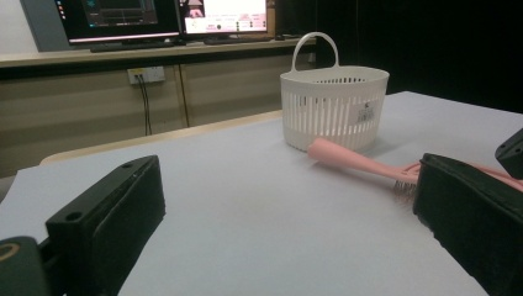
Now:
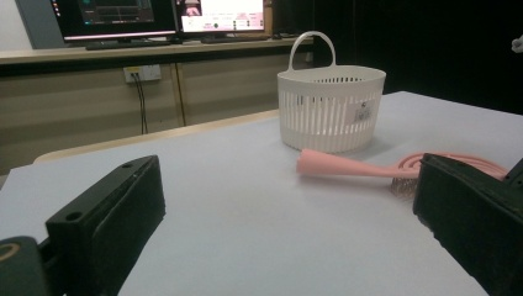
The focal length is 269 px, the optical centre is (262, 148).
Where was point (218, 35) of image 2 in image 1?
[221, 36]
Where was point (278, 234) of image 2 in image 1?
[281, 235]
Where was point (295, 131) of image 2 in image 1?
[298, 132]
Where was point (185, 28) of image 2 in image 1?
[188, 30]
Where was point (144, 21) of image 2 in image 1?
[148, 23]
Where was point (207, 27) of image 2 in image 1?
[210, 29]
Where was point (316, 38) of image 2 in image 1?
[319, 39]
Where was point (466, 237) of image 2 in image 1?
on the gripper
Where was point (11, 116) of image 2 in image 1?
[18, 118]
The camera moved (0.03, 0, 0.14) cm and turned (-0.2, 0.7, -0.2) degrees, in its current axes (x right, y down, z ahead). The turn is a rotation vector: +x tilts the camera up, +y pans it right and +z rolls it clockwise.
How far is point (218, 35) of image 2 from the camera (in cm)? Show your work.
In image 1: (221, 36)
Lens distortion: small
With the camera's turn undone = (221, 36) rotated by (0.2, -0.7, 0.2) degrees = (218, 35)
Disparity in x = 218 − 218 = 0 px, too small to triangulate
Depth ≈ 179.1 cm
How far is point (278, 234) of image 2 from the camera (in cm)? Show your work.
In image 1: (281, 235)
Lens distortion: small
With the camera's turn undone = (281, 235) rotated by (0.2, -0.7, 0.2) degrees = (277, 234)
Disparity in x = 277 − 278 = -1 px, too small to triangulate
Depth ≈ 23.6 cm
